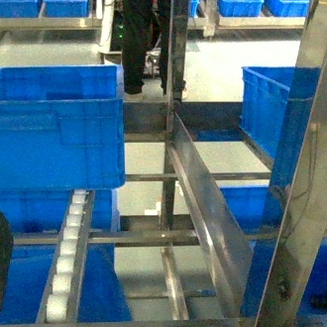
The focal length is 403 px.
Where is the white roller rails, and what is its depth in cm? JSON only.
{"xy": [67, 250], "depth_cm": 55.5}
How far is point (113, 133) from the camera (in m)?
0.674
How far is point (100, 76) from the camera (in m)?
1.062
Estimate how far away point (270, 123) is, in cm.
90.3
